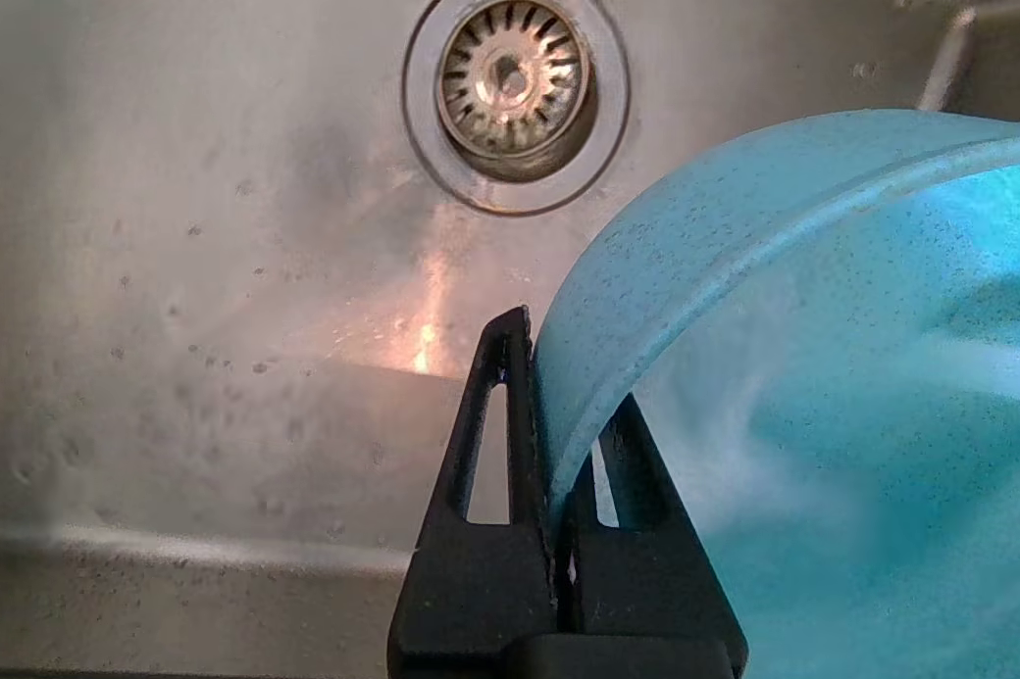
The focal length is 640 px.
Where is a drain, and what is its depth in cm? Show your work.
Pixel: (516, 116)
Endpoints: (404, 106), (626, 106)
Size in the image = 626 - 404 = 222 px
Real size: about 11.4 cm
Distance = focal length * real size / size in the image = 640 * 11.4 / 222 = 32.9 cm
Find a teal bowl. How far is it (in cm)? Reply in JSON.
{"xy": [869, 432], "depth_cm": 18.0}
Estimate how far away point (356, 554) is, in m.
0.362
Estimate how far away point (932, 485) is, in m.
0.176
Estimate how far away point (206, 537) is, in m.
0.344
